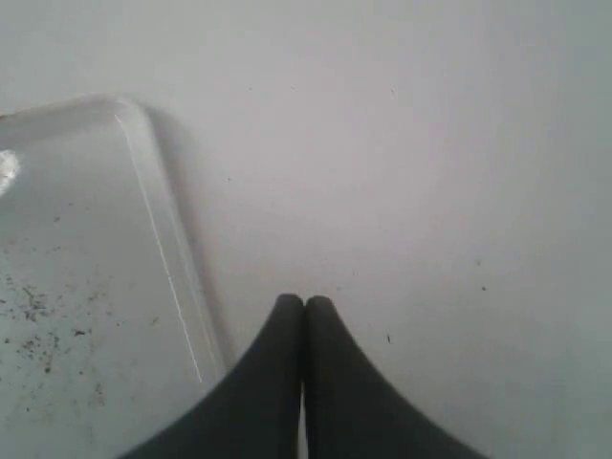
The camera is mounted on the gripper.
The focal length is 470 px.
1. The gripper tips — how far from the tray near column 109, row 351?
approximately 21.5 cm
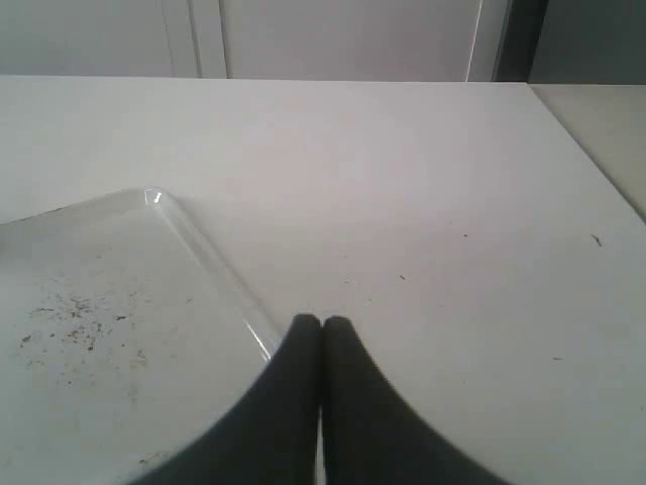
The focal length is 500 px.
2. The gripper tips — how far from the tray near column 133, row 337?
approximately 23.4 cm
